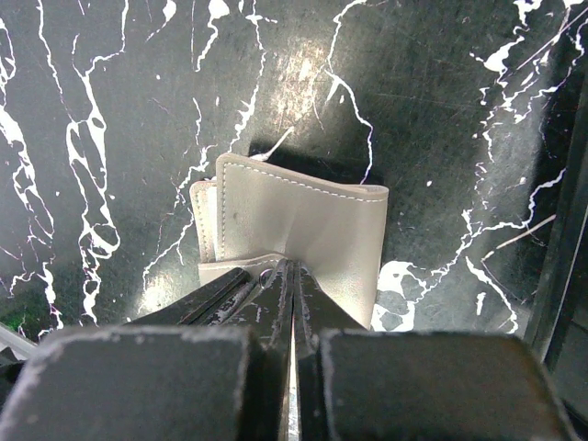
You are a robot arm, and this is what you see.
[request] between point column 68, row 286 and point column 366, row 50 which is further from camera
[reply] Point column 68, row 286
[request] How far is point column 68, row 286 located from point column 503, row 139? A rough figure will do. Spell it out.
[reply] Two hundred fifty-four millimetres
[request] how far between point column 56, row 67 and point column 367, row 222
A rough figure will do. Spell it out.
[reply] One hundred fifty-nine millimetres
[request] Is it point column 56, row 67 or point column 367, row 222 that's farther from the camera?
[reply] Point column 56, row 67
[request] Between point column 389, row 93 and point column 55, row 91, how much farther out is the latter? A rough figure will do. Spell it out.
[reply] Forty-six millimetres
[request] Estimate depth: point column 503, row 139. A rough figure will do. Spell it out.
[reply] One hundred nineteen millimetres
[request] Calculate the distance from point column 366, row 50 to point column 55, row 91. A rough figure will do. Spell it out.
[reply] One hundred forty-eight millimetres
